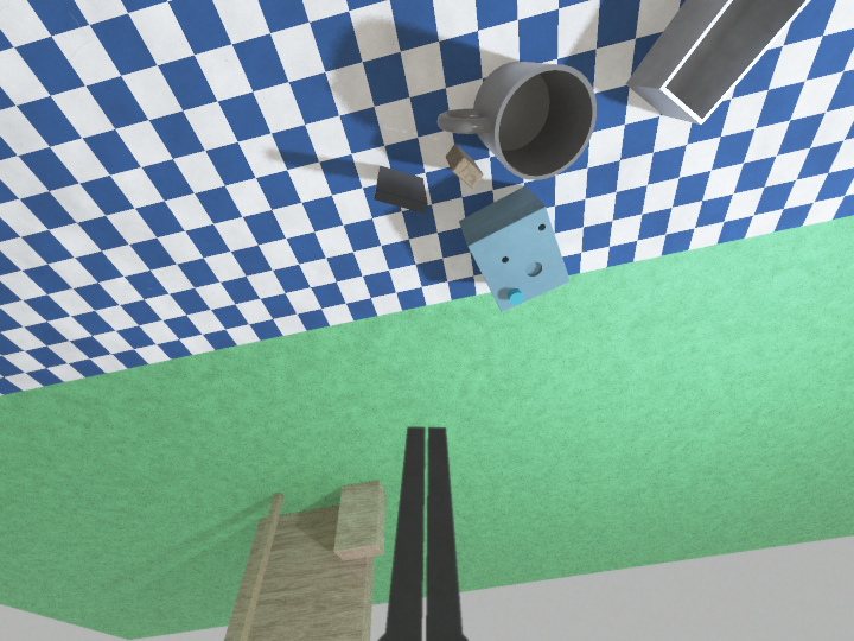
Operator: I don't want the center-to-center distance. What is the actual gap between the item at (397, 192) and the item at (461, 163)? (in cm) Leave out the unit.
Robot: 2.9
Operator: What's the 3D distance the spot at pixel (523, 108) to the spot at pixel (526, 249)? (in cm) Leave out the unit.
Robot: 12.4
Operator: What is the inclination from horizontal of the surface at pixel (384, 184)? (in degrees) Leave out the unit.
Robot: 90
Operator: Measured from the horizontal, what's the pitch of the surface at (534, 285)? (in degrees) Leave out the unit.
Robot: 0
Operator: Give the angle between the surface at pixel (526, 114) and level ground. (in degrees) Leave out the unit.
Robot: 0
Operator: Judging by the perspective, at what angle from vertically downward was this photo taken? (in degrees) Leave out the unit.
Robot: 38
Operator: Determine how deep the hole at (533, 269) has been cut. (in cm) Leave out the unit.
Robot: 0.4
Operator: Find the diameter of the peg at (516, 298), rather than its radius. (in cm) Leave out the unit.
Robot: 1.5
